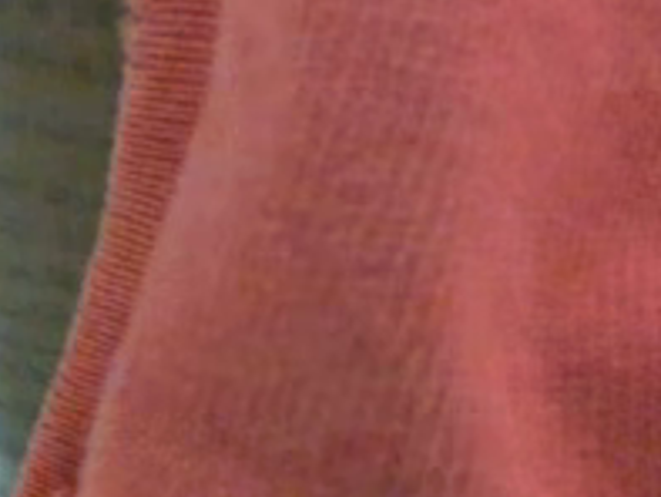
<question>What's the range from the camera to point 427,377, in mm? Roughly is fine.</question>
<answer>approx. 71mm</answer>
<question>Please tell me the depth of point 72,172 as seen from the camera. In mm, please. Roughly is fine.</question>
<answer>approx. 83mm</answer>
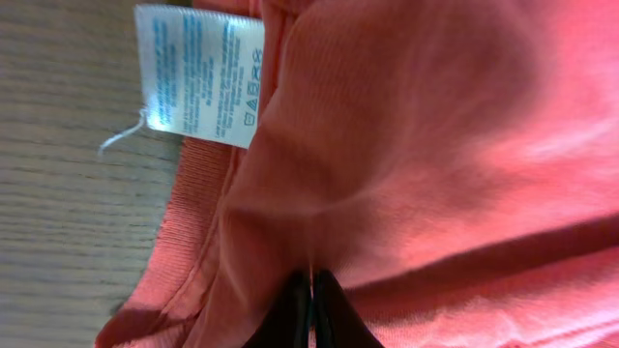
<question>What's the range from the camera to point 539,101, in mm? Roughly is fine.</question>
<answer>approx. 89mm</answer>
<question>Please tell me the depth of point 604,62 as seen from the camera. In mm, please. Roughly is fine.</question>
<answer>approx. 91mm</answer>
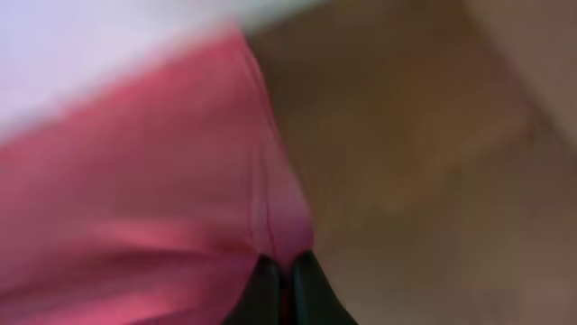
<question>What's the range from the camera to point 453,13, in mm? Roughly is fine.</question>
<answer>approx. 452mm</answer>
<question>Please tell me the depth of point 519,79 as seen from the camera. In mm, please. Roughly is fine.</question>
<answer>approx. 416mm</answer>
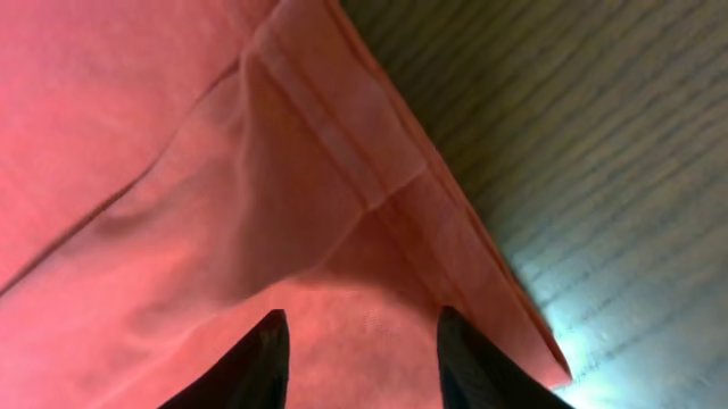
<question>What's the range from the camera to point 477,232, in mm? Roughly is fine.</question>
<answer>approx. 102mm</answer>
<question>Please tell me the depth of point 296,315 as seen from the camera. In mm, please. Roughly is fine.</question>
<answer>approx. 120mm</answer>
